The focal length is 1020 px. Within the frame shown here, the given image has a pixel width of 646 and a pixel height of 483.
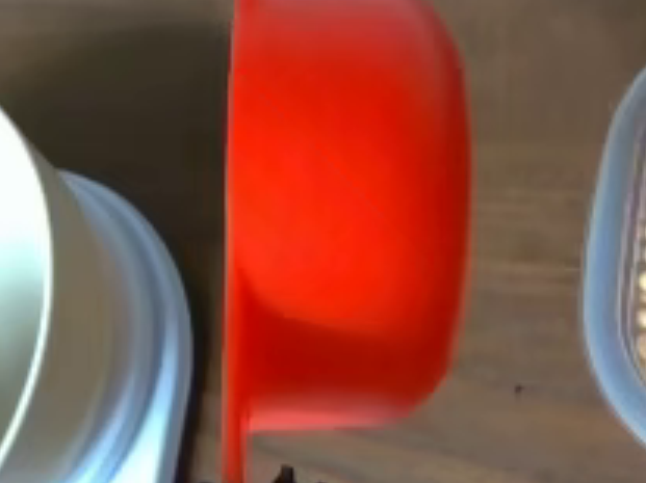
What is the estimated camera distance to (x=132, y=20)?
0.413m

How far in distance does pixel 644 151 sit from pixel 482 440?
4.21 inches

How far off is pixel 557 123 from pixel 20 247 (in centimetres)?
18.6

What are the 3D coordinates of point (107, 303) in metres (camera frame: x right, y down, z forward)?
(-0.066, 0.019, 0.306)

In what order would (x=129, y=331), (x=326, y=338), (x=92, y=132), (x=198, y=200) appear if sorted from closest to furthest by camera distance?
(x=326, y=338)
(x=129, y=331)
(x=198, y=200)
(x=92, y=132)

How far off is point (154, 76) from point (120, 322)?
0.408 feet

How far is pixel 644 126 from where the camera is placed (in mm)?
256

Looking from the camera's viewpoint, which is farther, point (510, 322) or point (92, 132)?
point (92, 132)

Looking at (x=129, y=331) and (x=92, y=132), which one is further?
(x=92, y=132)

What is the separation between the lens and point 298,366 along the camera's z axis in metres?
0.096

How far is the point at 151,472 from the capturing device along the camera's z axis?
328 millimetres

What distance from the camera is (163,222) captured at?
0.379 metres

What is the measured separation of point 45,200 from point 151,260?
0.087 m

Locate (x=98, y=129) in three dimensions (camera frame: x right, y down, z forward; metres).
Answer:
(-0.091, -0.045, 0.403)

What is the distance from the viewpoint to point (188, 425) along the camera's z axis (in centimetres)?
35.0

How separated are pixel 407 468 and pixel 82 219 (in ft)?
0.418

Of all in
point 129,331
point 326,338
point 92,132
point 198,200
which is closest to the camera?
point 326,338

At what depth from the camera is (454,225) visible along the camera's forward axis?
0.327 feet

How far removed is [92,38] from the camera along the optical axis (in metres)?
0.418

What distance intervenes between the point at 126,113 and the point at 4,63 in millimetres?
74

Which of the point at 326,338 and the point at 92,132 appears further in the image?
the point at 92,132

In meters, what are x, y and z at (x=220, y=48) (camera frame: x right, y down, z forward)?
(-0.041, -0.075, 0.392)

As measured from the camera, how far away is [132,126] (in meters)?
0.397
